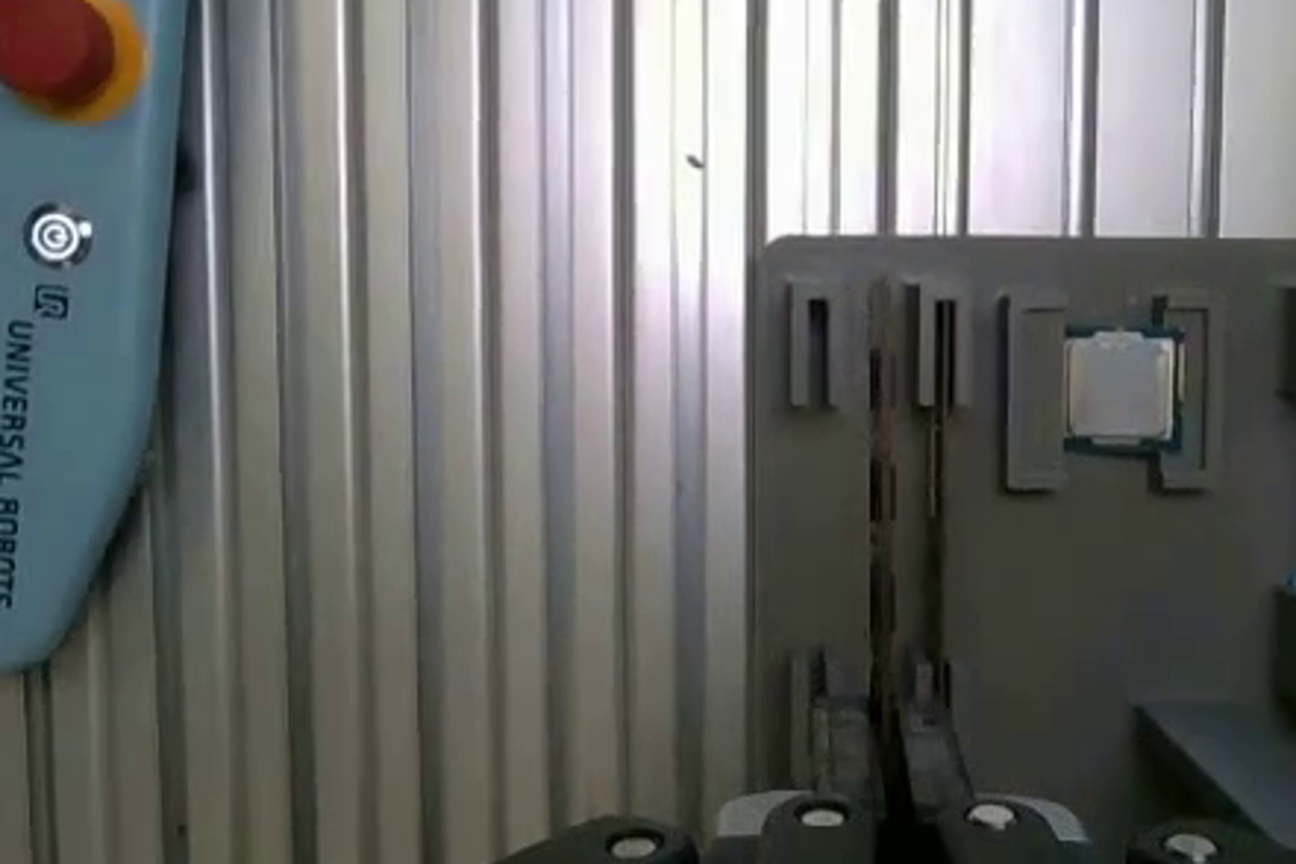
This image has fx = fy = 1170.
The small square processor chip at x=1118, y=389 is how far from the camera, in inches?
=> 13.5 inches
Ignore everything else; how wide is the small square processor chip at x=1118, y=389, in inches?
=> 1.2 inches
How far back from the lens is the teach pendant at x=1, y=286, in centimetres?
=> 31.2 centimetres
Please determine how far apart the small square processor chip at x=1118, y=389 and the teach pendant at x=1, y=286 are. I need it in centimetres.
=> 31.4 centimetres
